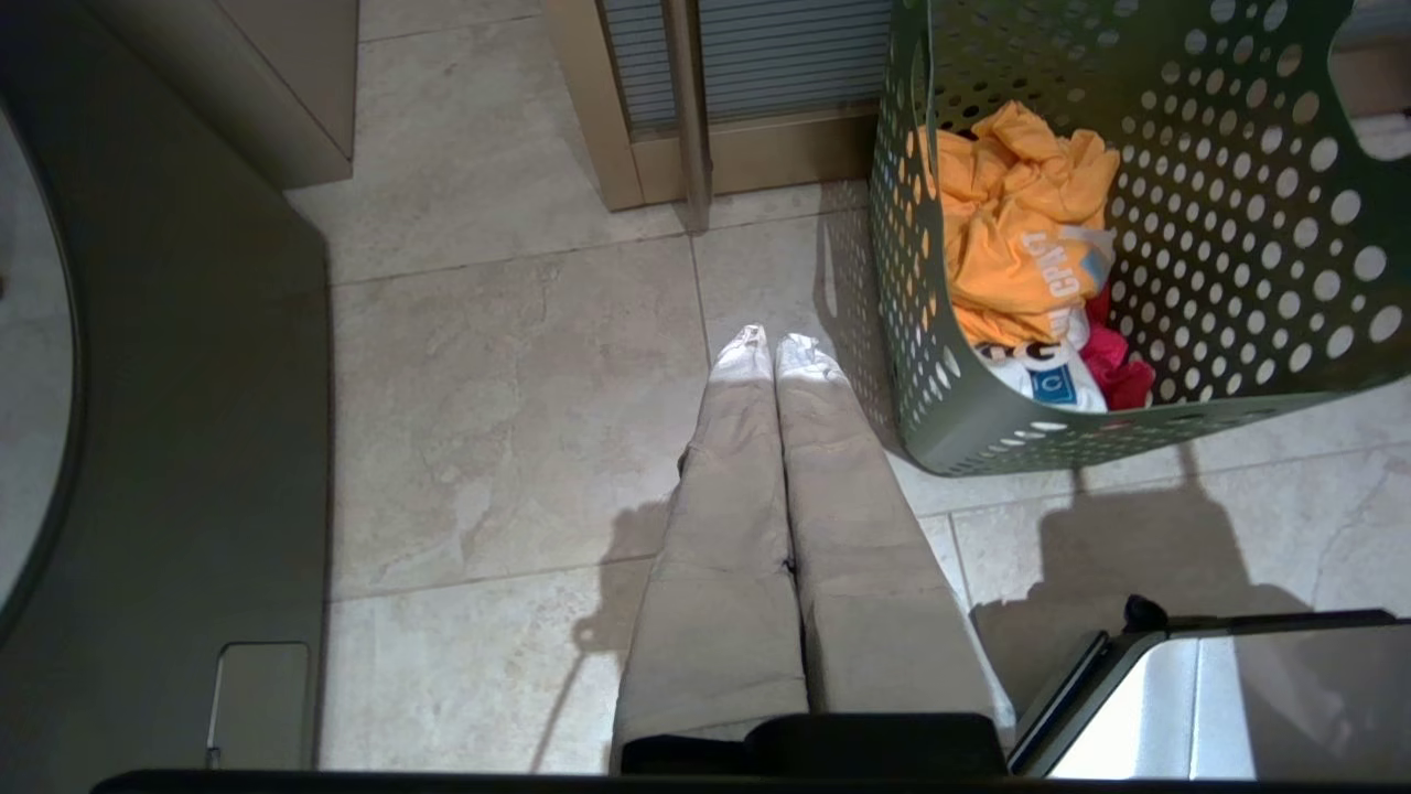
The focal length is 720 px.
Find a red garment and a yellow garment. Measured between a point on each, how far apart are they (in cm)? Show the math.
Red garment: pixel (1124, 376), depth ≈ 61.4 cm
Yellow garment: pixel (1026, 180), depth ≈ 64.0 cm
Difference in the image plane ≈ 19.2 cm
Depth difference = 64.0 − 61.4 = 2.6 cm
Total distance = √(difference in the image plane² + depth difference²) = √(19.2² + 2.6²) = 19.4 cm
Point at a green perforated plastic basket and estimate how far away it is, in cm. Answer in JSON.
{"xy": [1257, 216], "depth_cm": 50.4}
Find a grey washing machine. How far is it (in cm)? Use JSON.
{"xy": [163, 271], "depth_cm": 55.1}
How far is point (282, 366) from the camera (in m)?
0.679
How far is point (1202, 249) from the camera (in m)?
0.560
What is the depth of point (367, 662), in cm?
66.0
